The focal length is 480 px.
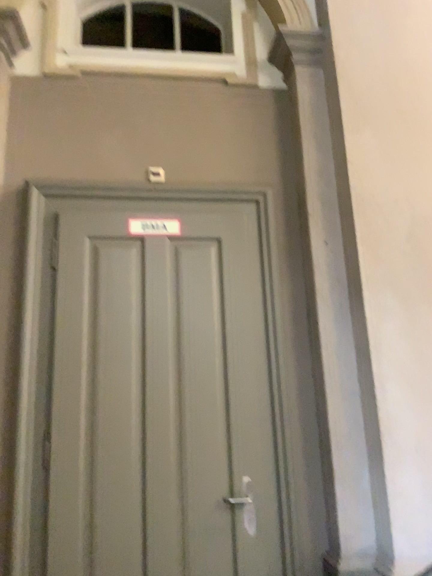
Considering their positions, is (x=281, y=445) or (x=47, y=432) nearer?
(x=47, y=432)

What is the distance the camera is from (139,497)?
2.34m

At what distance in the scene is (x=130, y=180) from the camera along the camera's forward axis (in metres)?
2.82

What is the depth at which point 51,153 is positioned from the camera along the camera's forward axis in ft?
9.27

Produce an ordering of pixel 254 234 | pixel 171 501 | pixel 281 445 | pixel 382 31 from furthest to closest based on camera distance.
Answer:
pixel 382 31 > pixel 254 234 > pixel 281 445 > pixel 171 501

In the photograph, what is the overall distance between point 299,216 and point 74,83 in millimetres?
1596

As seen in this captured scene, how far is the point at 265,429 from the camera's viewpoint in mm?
2516

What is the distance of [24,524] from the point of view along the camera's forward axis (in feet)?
7.32

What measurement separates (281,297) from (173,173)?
3.21ft

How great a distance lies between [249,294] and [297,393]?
0.60 m

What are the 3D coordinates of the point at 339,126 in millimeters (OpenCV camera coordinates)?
(708, -924, 2783)

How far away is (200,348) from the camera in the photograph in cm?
255

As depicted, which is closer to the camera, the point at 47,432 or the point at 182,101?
the point at 47,432

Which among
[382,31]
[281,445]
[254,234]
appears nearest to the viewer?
[281,445]

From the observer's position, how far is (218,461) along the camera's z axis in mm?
2420

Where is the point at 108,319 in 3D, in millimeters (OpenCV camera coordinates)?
(-569, 173, 2525)

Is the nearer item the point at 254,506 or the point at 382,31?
the point at 254,506

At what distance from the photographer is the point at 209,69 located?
122 inches

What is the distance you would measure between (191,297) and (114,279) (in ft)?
1.38

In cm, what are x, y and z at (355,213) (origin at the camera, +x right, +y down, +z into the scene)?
(75, -39, 261)

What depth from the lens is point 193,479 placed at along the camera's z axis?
7.84ft

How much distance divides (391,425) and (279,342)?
0.69 metres

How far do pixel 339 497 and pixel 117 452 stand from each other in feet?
3.81
